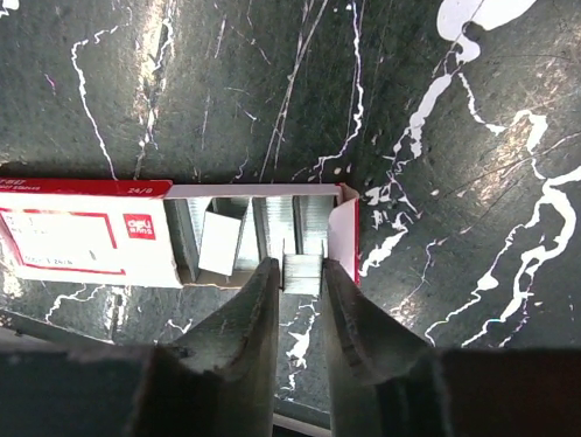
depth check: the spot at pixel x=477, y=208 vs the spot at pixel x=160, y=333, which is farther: The spot at pixel x=160, y=333.
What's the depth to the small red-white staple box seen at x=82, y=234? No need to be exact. 16 cm.
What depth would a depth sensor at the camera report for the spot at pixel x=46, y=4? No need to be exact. 13 cm.
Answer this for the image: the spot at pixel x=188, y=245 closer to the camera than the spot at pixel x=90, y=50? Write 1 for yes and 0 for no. 0
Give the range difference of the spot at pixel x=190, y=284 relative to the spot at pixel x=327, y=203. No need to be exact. 2 cm.
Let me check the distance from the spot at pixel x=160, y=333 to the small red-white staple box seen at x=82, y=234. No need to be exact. 6 cm.
